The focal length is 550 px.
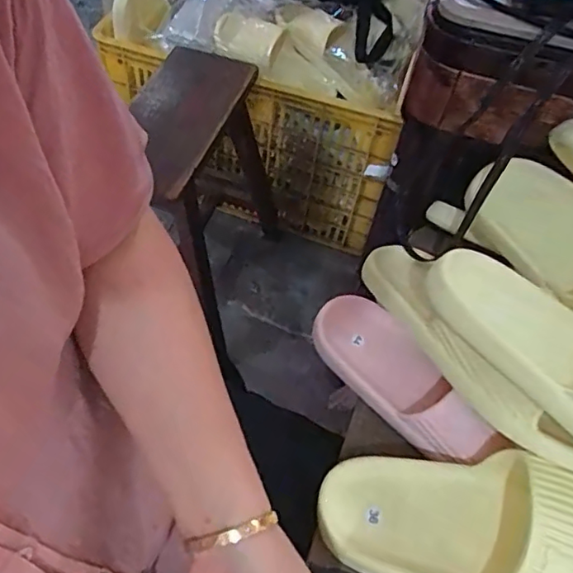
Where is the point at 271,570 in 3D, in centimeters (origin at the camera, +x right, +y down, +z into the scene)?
(-1.0, 15.3, 32.6)

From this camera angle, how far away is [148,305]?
1.161ft

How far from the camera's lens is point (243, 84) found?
0.892m

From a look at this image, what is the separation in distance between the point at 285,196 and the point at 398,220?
0.583 meters

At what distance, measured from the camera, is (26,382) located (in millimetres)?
288

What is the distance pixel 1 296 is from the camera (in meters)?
0.250

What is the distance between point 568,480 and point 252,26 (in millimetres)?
831

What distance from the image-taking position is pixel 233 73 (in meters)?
0.901

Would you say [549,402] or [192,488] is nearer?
[192,488]

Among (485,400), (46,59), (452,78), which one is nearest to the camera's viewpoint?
(46,59)

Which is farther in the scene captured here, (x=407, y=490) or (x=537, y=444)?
(x=407, y=490)

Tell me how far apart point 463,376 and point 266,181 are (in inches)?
32.70

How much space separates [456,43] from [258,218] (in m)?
0.846

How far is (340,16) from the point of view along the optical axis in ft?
3.274

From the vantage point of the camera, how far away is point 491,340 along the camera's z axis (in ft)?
1.275

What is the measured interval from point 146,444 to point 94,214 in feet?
0.478

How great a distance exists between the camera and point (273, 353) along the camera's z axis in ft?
3.745

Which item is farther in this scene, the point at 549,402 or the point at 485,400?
the point at 485,400

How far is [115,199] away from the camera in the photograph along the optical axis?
328 millimetres

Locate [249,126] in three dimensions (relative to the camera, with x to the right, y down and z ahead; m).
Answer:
(-0.072, -0.311, 1.039)

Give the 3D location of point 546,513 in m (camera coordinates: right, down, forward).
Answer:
(0.166, 0.144, 0.397)

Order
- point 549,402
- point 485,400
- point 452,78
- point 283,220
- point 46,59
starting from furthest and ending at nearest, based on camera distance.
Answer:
1. point 283,220
2. point 452,78
3. point 485,400
4. point 549,402
5. point 46,59

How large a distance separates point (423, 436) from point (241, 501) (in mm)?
214
